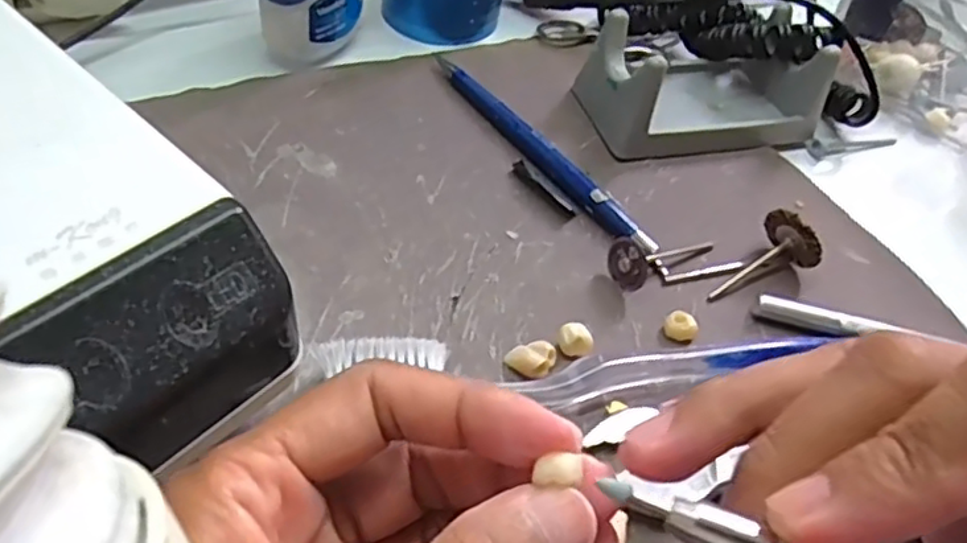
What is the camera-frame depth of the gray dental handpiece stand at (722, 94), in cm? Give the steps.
Edge pixels: (575, 77), (821, 119)
Real size across the view ~ 10.8 cm
Size in pixels = sqrt((821 - 575)**2 + (119 - 77)**2) = 250 px
Focal length ~ 740 px
Depth = focal length * real size / size in pixels = 740 * 10.8 / 250 = 32.0 cm
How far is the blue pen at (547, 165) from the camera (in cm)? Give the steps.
Edge pixels: (437, 57), (649, 251)
Real size across the view ~ 11.6 cm
Size in pixels = sqrt((649 - 437)**2 + (251 - 57)**2) = 287 px
Depth = focal length * real size / size in pixels = 740 * 11.6 / 287 = 29.9 cm
